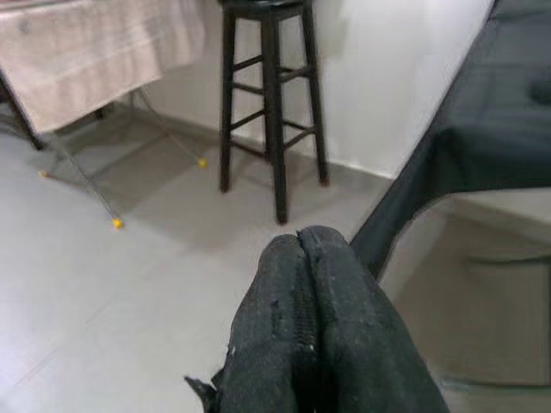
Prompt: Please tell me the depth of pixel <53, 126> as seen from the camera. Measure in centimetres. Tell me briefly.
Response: Roughly 79.4 cm.

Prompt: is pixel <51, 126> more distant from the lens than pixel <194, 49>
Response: No

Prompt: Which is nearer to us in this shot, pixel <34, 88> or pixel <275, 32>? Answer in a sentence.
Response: Pixel <34, 88> is closer.

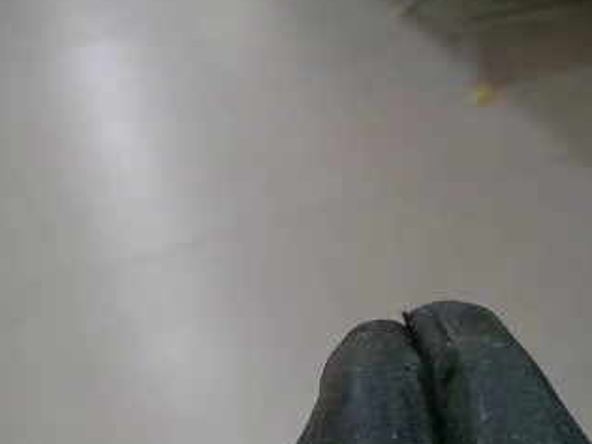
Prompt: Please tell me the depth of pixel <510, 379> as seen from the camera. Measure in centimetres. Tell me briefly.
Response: Roughly 7.3 cm.

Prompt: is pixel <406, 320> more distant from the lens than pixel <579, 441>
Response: Yes

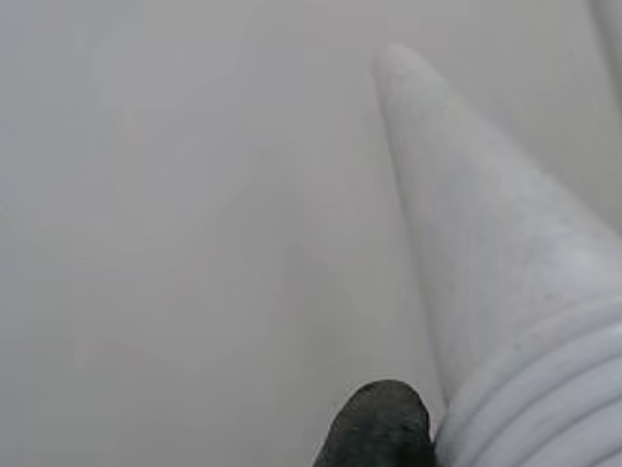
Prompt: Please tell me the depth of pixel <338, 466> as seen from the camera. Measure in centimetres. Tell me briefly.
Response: Roughly 7.1 cm.

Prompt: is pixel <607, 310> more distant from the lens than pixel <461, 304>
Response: No

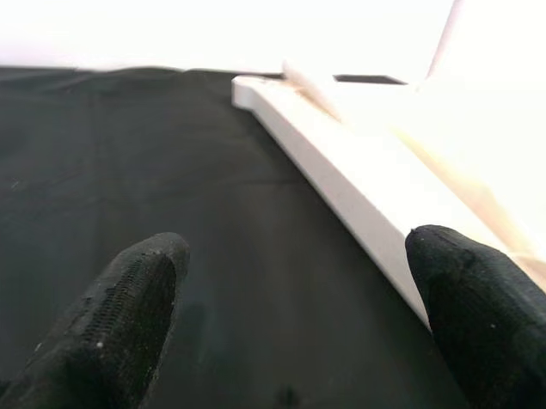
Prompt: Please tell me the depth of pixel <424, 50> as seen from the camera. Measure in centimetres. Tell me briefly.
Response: Roughly 81.4 cm.

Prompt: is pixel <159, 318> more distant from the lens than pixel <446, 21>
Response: No

